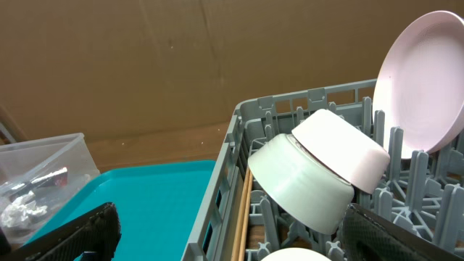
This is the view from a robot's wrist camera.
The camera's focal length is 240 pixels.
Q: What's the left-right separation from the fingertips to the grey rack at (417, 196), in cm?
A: 20.2cm right
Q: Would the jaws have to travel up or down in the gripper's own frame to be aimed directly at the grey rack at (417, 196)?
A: down
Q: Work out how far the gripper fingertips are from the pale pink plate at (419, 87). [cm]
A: approximately 34.4cm
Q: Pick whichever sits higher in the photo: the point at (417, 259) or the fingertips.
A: the fingertips
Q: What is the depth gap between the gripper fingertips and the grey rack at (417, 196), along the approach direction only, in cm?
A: approximately 12.8cm
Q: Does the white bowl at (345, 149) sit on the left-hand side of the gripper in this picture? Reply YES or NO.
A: NO
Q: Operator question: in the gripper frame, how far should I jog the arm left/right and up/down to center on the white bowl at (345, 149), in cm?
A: 11.9cm right / 4.8cm down
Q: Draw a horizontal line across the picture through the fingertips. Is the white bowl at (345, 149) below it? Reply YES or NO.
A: NO
